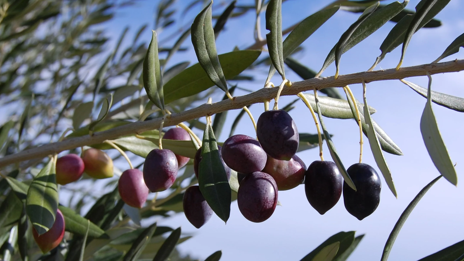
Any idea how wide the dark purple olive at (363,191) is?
0.016 meters

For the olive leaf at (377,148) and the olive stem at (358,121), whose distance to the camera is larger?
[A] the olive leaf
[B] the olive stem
B

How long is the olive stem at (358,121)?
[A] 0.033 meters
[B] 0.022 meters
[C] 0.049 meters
A

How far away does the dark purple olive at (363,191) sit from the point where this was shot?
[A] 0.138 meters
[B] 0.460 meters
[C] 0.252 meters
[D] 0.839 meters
C

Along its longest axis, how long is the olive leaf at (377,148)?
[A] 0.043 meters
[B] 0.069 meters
A

